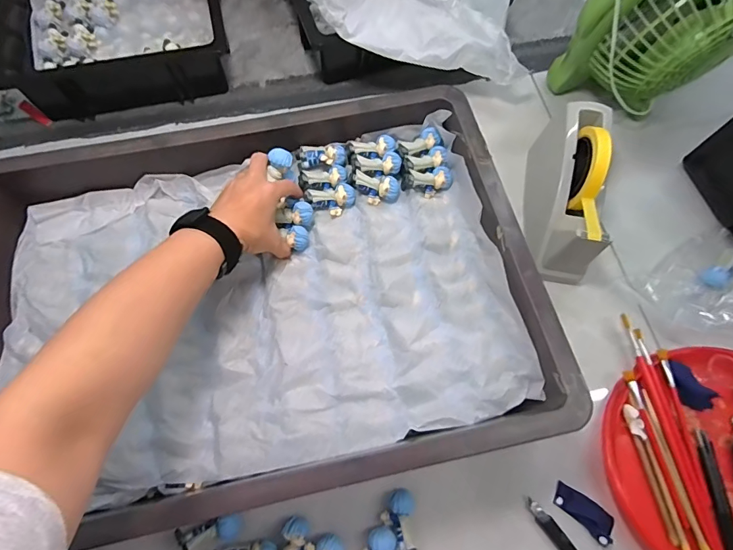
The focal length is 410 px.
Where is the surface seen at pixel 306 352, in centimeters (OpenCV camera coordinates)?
(-6.5, 8.3, 42.7)

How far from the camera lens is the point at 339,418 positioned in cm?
40.6

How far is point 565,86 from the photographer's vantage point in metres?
0.641

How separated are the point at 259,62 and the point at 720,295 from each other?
0.734 metres

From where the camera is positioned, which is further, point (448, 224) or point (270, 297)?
point (448, 224)

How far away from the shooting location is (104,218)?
48.6 centimetres

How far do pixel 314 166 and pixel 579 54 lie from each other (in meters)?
0.403

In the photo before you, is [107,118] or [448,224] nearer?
[448,224]

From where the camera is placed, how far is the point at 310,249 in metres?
0.485

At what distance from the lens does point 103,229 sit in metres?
0.481

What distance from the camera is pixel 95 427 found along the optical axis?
24.2cm

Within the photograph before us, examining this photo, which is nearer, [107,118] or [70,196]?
[70,196]

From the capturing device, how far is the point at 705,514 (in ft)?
1.468

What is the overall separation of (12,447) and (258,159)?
0.329m

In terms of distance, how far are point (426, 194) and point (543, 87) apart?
32.3 cm

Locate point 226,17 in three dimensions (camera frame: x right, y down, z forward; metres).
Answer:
(-0.247, -0.447, 0.702)

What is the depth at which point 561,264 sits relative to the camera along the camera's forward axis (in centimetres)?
51.9

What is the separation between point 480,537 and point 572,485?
0.120 m

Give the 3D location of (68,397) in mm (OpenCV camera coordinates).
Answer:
(-175, 72, 229)

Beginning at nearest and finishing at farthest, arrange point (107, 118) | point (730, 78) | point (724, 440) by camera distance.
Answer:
point (724, 440) < point (107, 118) < point (730, 78)

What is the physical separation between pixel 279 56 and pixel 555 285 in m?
0.564

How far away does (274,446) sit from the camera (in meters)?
0.384

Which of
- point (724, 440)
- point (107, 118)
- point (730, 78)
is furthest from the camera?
point (730, 78)
